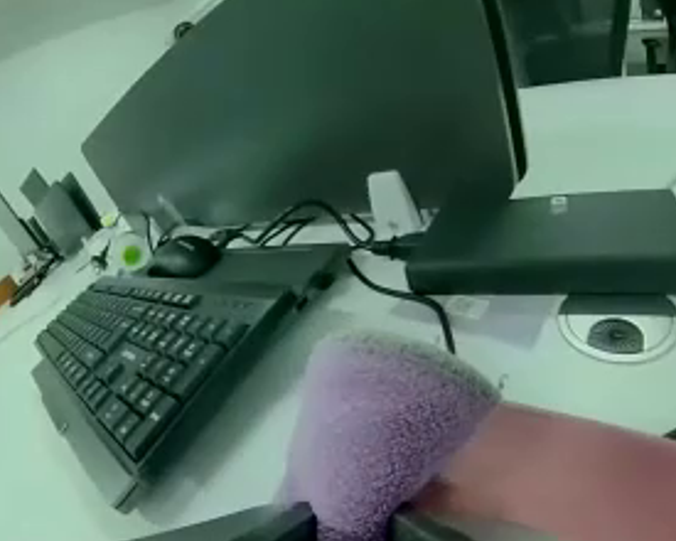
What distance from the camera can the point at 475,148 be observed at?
0.27 metres

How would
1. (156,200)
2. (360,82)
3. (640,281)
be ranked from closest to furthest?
(640,281) < (360,82) < (156,200)

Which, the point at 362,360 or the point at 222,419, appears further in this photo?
the point at 222,419

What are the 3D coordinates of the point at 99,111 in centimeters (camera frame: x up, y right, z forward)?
(165.1, -240.3, 335.2)

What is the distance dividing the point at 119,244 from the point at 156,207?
4.74 inches

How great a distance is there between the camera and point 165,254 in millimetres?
395

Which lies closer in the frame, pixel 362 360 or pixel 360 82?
pixel 362 360

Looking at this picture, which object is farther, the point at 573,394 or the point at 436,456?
the point at 573,394

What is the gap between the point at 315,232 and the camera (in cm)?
40.6

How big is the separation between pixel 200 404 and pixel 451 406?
0.484ft

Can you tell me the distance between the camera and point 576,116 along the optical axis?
0.47 m

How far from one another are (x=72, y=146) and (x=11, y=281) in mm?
2475

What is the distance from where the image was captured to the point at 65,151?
3.13 meters

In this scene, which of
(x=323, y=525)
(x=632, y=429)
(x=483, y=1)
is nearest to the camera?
(x=323, y=525)

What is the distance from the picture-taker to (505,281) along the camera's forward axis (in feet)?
0.70

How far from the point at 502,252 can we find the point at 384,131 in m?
0.15

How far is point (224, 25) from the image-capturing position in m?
0.32

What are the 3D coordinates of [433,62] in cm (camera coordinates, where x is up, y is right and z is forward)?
(14.9, 6.6, 24.6)

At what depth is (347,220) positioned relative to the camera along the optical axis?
38.8cm

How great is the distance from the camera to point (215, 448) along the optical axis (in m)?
0.20

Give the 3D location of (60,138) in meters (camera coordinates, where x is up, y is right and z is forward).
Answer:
(1.319, -2.653, 3.088)

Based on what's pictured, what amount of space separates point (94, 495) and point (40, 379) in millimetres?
237

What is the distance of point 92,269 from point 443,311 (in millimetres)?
922
